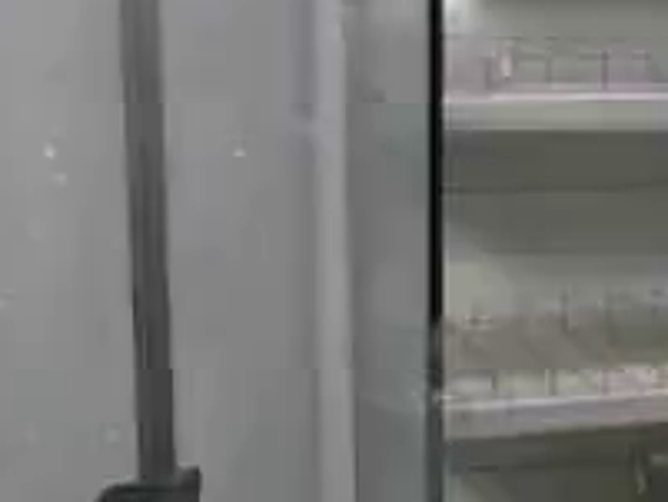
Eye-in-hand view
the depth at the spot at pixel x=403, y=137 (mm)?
1279 millimeters
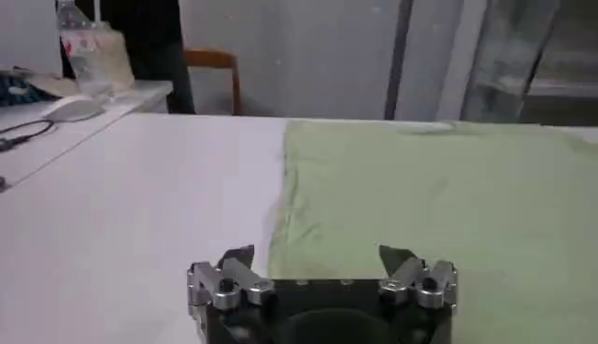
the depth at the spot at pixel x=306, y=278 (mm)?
285 millimeters
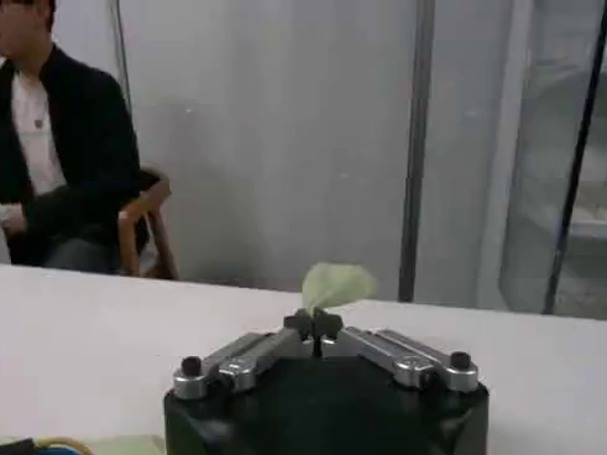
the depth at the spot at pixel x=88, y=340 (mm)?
385 millimeters
